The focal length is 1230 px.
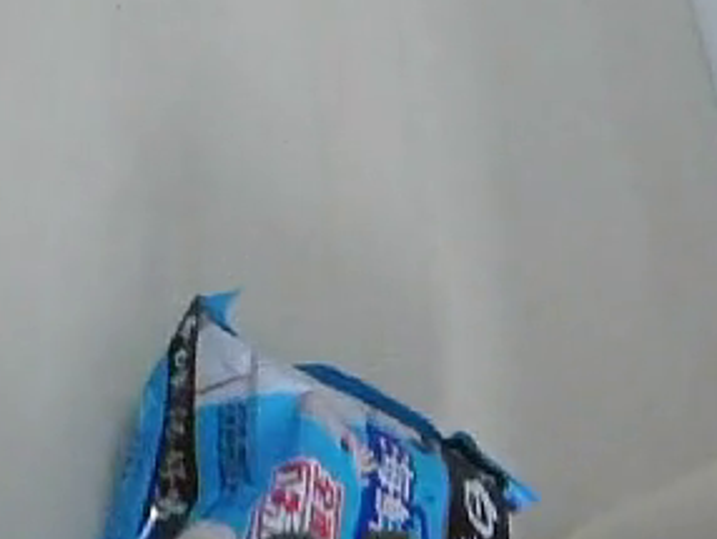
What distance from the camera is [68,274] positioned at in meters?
0.366

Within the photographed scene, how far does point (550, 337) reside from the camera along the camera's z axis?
51.4 cm

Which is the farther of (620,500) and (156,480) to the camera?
(620,500)

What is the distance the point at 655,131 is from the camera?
65.3 centimetres

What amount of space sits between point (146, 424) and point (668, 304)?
1.049 feet

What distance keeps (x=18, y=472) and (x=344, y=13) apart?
261 millimetres

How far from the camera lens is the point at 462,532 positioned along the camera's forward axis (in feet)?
1.208

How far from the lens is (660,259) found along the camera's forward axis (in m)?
0.601

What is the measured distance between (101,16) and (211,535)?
0.194 metres

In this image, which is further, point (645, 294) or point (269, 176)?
point (645, 294)

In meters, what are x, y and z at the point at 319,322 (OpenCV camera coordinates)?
(-0.013, 0.018, 0.428)

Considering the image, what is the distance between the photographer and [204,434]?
33.2 centimetres

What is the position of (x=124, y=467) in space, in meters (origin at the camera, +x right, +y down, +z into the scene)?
(-0.066, 0.056, 0.349)

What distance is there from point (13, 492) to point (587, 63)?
409 millimetres

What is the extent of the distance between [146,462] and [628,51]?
1.401 ft

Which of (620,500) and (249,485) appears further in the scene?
(620,500)

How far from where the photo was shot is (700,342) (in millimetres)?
592

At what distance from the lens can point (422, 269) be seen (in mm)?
478

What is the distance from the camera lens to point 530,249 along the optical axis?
0.532 meters

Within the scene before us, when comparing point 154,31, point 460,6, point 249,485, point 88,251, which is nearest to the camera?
point 249,485

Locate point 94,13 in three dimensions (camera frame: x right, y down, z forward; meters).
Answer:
(-0.089, -0.086, 0.420)

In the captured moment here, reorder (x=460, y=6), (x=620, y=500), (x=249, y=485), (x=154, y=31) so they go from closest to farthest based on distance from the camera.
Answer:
(x=249, y=485)
(x=154, y=31)
(x=620, y=500)
(x=460, y=6)

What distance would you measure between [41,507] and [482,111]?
0.973ft
